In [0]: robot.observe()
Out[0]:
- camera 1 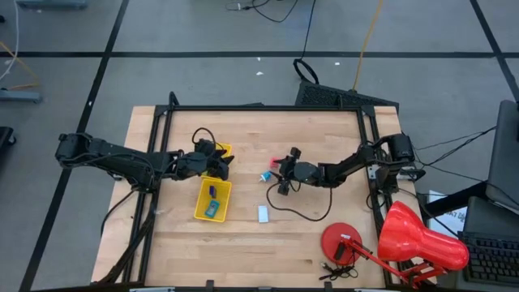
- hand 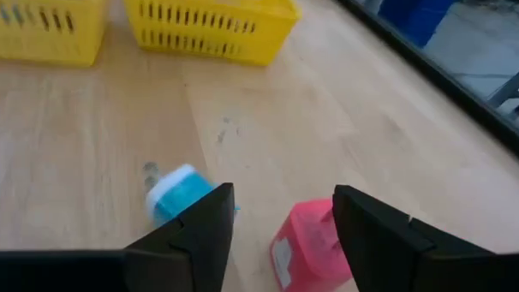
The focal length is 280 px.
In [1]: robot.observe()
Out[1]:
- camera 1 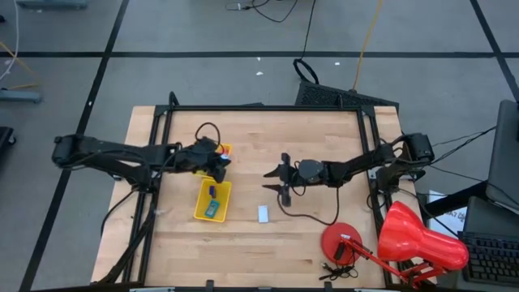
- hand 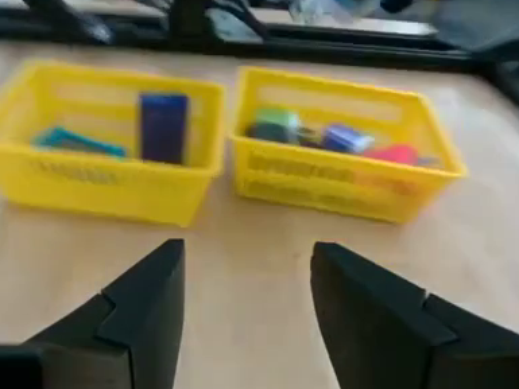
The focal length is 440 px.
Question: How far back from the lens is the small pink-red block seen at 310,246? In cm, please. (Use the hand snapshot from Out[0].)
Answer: That's 11.4 centimetres.

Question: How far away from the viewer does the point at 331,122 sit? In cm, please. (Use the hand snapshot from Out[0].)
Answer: I'd estimate 24.1 centimetres.

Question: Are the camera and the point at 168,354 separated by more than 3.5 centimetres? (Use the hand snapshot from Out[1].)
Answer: yes

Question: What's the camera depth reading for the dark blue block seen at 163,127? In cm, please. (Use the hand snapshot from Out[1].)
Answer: Depth: 28.6 centimetres.

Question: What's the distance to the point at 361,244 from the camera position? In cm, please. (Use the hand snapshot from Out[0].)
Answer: Depth: 8.2 centimetres.

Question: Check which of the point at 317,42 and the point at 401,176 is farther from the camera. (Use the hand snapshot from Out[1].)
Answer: The point at 317,42 sits farther back.

